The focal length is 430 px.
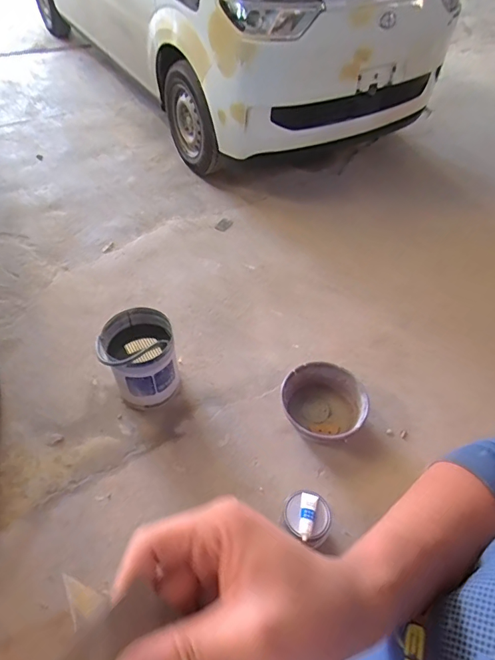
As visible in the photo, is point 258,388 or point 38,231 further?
point 38,231

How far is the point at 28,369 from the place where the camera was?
6.301 ft

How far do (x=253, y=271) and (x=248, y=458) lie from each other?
3.276 ft

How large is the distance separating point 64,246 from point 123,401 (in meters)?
1.140

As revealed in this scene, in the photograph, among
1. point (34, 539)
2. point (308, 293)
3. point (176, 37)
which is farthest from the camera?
point (176, 37)

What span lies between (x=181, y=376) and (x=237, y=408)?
304mm

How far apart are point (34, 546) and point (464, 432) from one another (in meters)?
1.771

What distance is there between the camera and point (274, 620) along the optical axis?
19.7cm

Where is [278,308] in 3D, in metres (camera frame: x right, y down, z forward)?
(0.157, -0.110, 2.178)

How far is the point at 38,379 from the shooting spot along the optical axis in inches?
74.34

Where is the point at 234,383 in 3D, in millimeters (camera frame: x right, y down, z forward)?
(-56, 231, 1851)

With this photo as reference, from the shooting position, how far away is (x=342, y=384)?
5.871 feet

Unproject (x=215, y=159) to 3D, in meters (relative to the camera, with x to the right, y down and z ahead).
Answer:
(-0.194, -1.050, 2.646)

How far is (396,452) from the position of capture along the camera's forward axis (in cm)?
177.3

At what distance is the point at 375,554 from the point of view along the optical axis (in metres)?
0.260

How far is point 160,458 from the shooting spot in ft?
5.246

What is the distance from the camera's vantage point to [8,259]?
2345mm

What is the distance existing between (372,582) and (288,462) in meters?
1.488

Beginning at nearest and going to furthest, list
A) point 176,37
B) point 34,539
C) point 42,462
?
1. point 34,539
2. point 42,462
3. point 176,37

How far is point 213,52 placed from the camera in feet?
7.016

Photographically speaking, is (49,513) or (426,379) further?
(426,379)

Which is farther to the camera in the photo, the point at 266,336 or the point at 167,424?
the point at 266,336

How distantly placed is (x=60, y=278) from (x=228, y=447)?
1303 mm
